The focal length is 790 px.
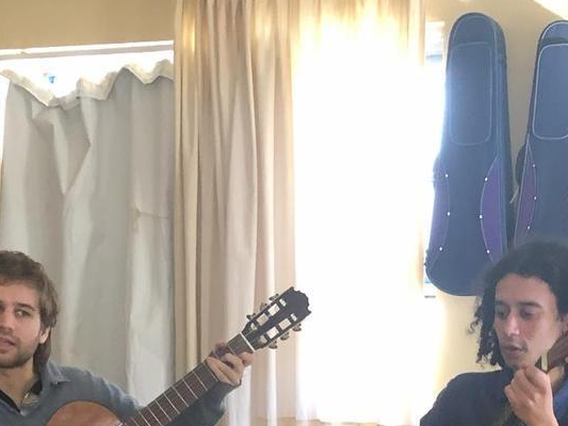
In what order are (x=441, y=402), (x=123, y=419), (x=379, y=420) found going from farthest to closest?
(x=379, y=420) > (x=123, y=419) > (x=441, y=402)

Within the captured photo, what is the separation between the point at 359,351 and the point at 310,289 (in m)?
0.24

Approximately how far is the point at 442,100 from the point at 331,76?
1.09 feet

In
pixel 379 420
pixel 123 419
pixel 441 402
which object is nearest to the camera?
pixel 441 402

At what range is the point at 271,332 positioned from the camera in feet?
7.71

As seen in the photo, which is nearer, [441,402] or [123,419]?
[441,402]

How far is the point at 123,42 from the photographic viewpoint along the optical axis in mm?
2591

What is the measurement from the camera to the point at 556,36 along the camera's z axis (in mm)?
2097

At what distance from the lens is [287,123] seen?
7.77ft

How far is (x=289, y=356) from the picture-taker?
237 cm

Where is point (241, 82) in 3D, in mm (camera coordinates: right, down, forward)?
(-124, -385, 2386)

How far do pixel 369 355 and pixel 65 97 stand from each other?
1.28m

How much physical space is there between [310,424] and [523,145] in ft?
3.38

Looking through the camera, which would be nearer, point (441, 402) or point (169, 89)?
point (441, 402)

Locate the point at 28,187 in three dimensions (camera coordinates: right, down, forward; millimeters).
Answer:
(-835, -80, 2653)

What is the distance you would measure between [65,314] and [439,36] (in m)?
1.46

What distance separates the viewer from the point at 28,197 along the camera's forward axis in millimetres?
2653

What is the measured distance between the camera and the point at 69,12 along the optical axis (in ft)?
8.62

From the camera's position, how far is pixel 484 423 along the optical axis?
61.1 inches

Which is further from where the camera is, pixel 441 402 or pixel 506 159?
pixel 506 159

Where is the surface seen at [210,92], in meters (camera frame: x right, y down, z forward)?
(-0.22, -0.36, 2.41)

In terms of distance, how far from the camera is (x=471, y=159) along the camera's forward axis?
7.04ft

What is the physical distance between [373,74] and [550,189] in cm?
60
